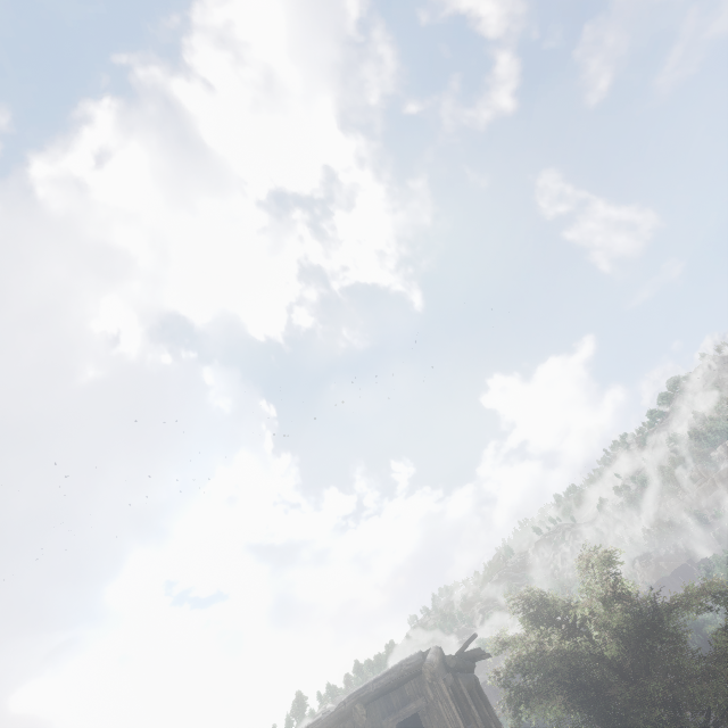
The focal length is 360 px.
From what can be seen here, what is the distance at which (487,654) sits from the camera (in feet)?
47.8

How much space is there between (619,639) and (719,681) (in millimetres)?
4509

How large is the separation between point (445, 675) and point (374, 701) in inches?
93.0

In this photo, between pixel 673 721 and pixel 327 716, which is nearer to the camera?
pixel 327 716

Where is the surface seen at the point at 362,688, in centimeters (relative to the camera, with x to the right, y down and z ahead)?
(-5, 946, 1060)

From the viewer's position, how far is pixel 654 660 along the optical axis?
18.5 metres

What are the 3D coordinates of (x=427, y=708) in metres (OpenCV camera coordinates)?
(1.71, 9.31, 9.85)

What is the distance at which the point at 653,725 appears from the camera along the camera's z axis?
15.9 metres

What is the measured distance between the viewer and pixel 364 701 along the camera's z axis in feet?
34.0

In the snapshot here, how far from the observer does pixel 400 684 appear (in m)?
10.4

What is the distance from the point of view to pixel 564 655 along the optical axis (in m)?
18.1

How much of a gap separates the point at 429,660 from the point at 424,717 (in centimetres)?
122

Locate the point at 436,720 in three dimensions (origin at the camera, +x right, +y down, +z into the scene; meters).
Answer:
(1.91, 9.44, 9.63)

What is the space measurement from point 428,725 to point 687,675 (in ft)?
60.2

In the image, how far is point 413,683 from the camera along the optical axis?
1029 centimetres

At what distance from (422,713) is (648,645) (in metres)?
14.4

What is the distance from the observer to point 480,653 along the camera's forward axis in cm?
1314

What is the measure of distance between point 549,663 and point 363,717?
12400 mm

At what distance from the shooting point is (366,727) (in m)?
10.0
